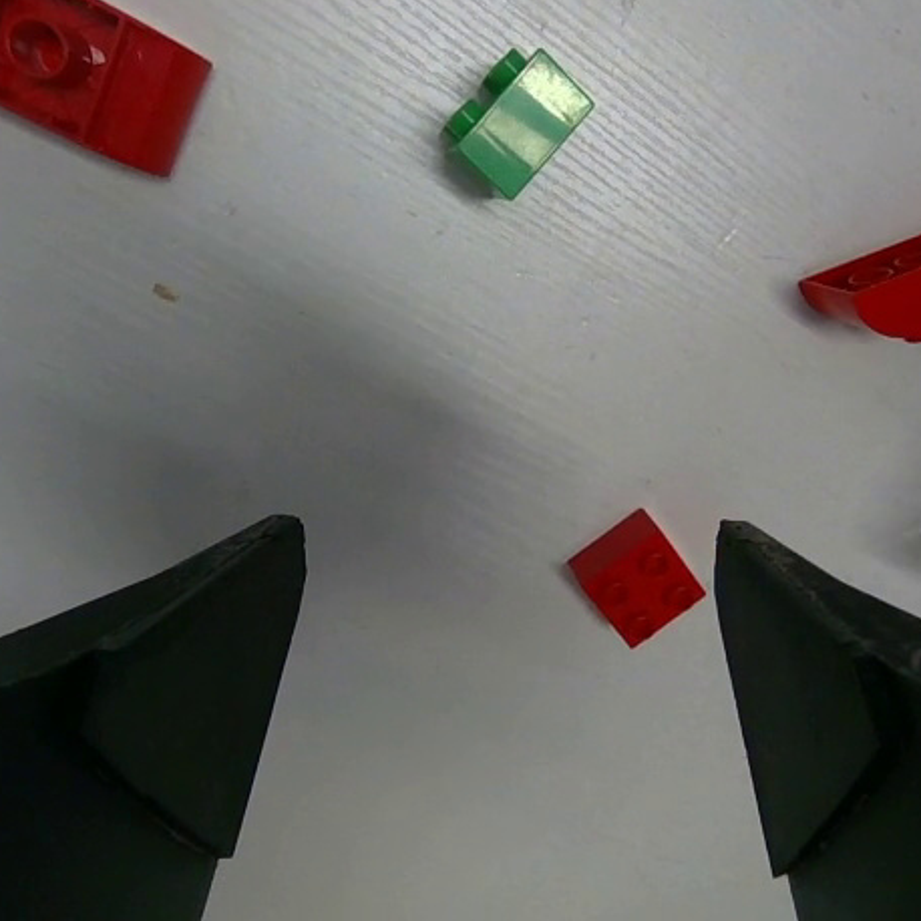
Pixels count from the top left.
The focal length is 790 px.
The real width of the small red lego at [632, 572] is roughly 0.030 m.
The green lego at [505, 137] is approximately 0.032 m in width.
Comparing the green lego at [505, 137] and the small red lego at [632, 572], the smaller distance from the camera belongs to the green lego.
